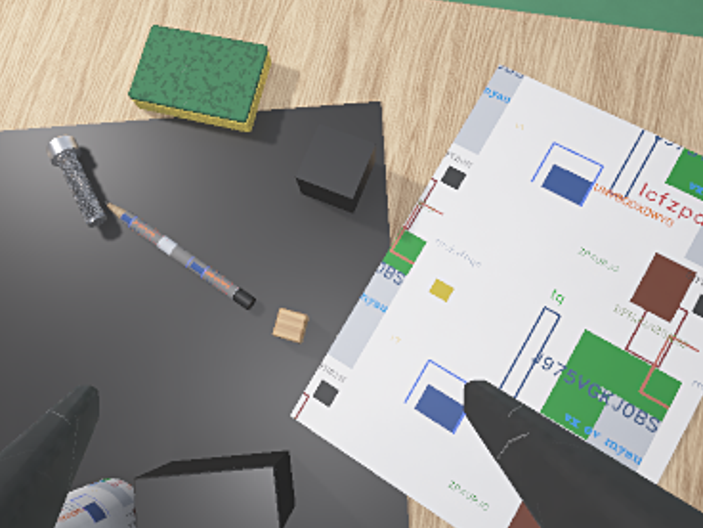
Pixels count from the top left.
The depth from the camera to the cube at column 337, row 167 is 438 millimetres.
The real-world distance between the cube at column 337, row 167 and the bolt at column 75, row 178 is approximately 202 millimetres.
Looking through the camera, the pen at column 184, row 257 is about 461 millimetres away.
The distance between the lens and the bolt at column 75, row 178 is 463 millimetres.
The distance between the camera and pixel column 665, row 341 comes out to 459 millimetres.
